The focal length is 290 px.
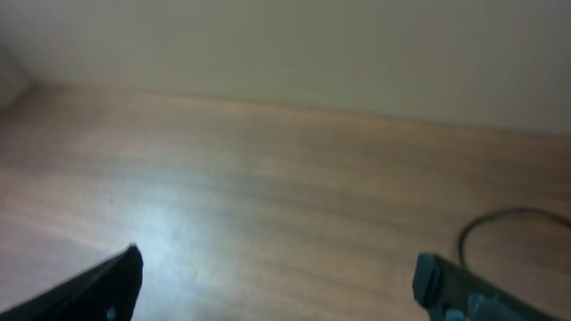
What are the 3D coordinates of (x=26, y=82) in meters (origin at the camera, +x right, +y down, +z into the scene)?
(-0.725, -0.219, 0.811)

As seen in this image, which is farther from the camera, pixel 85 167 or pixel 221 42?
pixel 85 167

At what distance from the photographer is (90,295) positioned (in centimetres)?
6.9

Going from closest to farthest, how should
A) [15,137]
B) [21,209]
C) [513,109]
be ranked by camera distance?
[513,109] < [21,209] < [15,137]

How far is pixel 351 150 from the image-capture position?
540 mm

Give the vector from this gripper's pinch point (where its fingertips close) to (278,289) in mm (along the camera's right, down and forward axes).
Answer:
(-5, 150, 316)

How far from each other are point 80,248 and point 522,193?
728 millimetres

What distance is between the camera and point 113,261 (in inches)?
3.12

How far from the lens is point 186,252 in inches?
18.13

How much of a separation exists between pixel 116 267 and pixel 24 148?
0.81 m

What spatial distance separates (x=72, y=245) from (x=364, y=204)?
50.2cm

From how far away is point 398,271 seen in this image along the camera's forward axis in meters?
0.41

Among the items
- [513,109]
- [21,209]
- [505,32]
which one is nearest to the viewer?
[505,32]

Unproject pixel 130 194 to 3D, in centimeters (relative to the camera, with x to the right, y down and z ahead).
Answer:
(-28.7, 6.6, 54.5)

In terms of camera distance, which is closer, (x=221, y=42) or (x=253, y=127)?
(x=221, y=42)

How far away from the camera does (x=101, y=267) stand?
0.08 m

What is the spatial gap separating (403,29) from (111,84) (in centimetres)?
70.6

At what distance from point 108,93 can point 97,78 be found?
0.04 m

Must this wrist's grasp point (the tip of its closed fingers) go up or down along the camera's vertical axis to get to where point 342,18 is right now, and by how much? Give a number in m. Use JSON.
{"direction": "up", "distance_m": 0.255}

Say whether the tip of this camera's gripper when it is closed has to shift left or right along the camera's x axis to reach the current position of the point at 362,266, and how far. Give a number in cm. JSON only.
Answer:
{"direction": "right", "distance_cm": 11.5}

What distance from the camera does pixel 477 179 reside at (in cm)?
47.1

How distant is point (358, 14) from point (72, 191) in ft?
2.02

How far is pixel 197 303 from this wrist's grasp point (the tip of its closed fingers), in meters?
0.38

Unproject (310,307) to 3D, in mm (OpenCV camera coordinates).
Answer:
(39, 200, 392)

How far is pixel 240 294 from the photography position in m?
0.41

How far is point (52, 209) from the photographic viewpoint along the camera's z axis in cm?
54.7

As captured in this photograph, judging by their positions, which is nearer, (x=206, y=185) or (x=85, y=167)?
(x=206, y=185)
